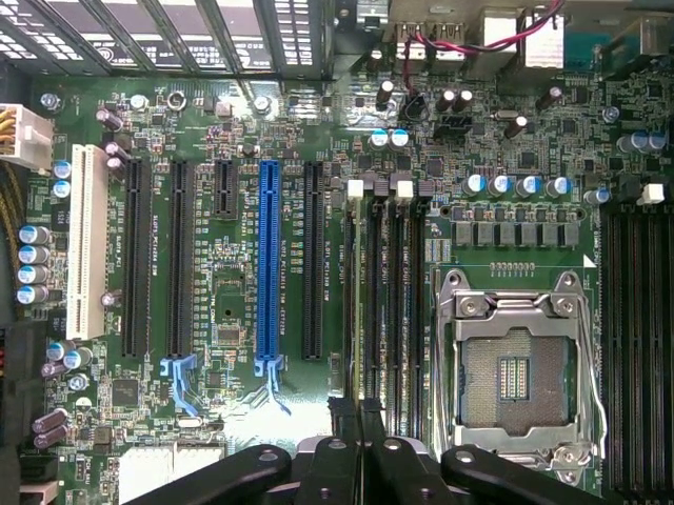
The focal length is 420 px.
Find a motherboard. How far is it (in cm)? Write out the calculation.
Location: (272, 247)
Edges: (30, 290), (599, 279)
Size in the image = sqrt((599 - 30)^2 + (290 - 279)^2) = 569 px
True size ≈ 26.8 cm
Distance = focal length * true size / size in the image = 420 * 26.8 / 569 = 19.8 cm
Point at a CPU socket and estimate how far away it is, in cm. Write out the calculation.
Location: (516, 372)
Edges: (433, 375), (595, 378)
Size in the image = sqrt((595 - 433)^2 + (378 - 375)^2) = 162 px
True size ≈ 7.8 cm
Distance = focal length * true size / size in the image = 420 * 7.8 / 162 = 20.2 cm
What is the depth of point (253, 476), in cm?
8.5
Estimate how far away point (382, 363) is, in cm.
19.5
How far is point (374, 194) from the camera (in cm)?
18.1
